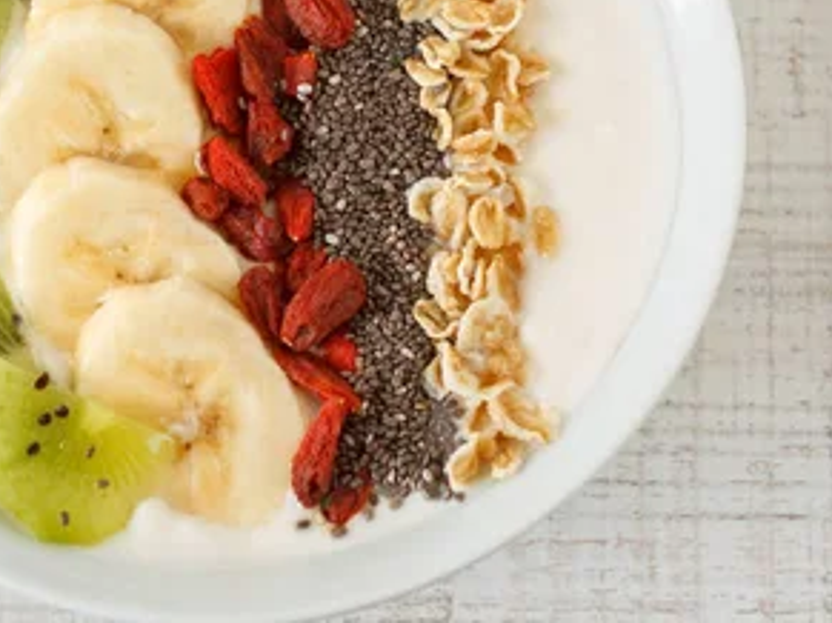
Range to the sliced banana row seen at column 150, row 121 (millimeters)?
Answer: Approximately 415 millimetres
Estimate the camera's range to the banana slice seen at column 198, row 395. (Unit: millimeters)
Answer: Approximately 406 millimetres
Distance of the black chia seed pile from the lens (millimeters)?
Answer: Approximately 419 millimetres
I'd like the distance from the camera to pixel column 101, row 258. (Unit: millimeters)
Answer: Approximately 410 millimetres
Depth of pixel column 430, row 352 from the viewer (millimeters)?
Answer: Approximately 416 millimetres
How far off is pixel column 30, row 70 from whoever took this picture (millimeters)?
Answer: Approximately 415 millimetres
What is the distance between the camera and pixel column 484, row 215 (millimeters)?
Answer: Approximately 413 millimetres
I want to know how far the black chia seed pile seen at column 384, row 161 is from the banana slice seen at column 198, row 395. (Unit: millimeters)
Answer: Approximately 47 millimetres
